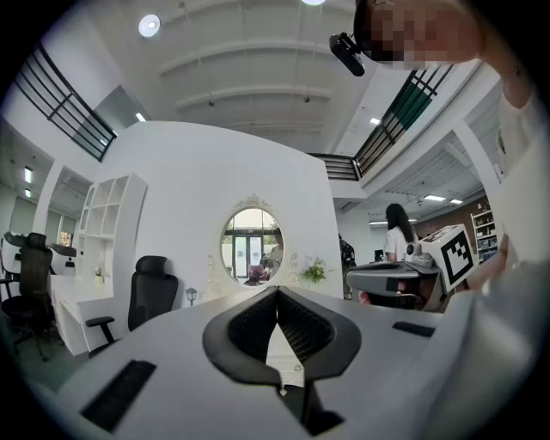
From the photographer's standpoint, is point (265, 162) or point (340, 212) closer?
point (265, 162)

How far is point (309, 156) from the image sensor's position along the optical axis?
119.5 cm

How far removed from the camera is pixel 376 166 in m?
2.261

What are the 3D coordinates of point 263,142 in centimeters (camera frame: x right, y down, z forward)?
(-10.9, -81.1, 123.0)

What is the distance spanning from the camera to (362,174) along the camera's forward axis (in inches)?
119.84

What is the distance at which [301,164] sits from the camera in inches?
45.27

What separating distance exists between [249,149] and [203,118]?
176.01 inches

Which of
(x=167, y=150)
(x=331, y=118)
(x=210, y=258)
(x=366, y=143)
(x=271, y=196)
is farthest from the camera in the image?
(x=331, y=118)

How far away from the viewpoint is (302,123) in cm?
401.7

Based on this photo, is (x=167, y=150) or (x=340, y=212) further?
(x=340, y=212)

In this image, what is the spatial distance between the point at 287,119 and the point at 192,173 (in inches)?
172.93

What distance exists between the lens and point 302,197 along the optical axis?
1040 millimetres

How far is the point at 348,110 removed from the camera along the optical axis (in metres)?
3.041

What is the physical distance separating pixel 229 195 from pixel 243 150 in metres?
0.513

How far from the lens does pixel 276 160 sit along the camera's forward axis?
1149 mm

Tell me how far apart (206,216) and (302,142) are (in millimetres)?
5089

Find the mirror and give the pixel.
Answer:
(252, 245)

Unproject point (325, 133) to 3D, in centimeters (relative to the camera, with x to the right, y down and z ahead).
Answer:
(191.7, -322.4, 412.5)
